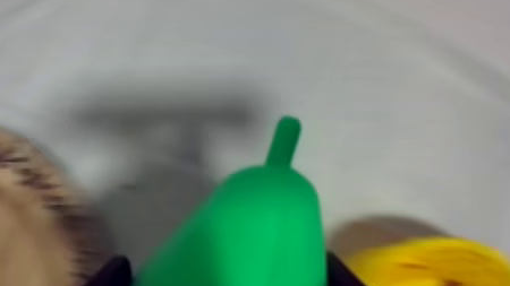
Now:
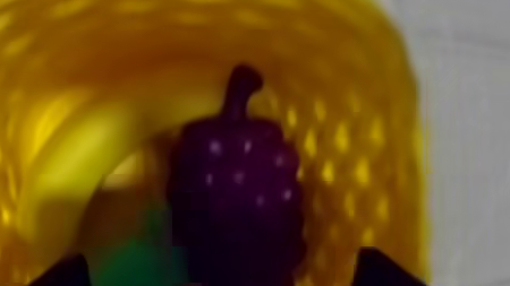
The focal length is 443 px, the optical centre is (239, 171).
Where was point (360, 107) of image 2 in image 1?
out of view
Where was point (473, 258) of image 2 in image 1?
out of view
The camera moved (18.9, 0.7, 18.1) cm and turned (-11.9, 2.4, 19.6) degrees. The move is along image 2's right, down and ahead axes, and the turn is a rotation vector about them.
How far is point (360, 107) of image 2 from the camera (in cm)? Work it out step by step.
Same point in image 1: out of view, so can't triangulate
Estimated depth ≈ 17.7 cm
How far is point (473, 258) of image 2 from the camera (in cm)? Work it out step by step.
Same point in image 1: out of view, so can't triangulate
Estimated depth ≈ 26.8 cm
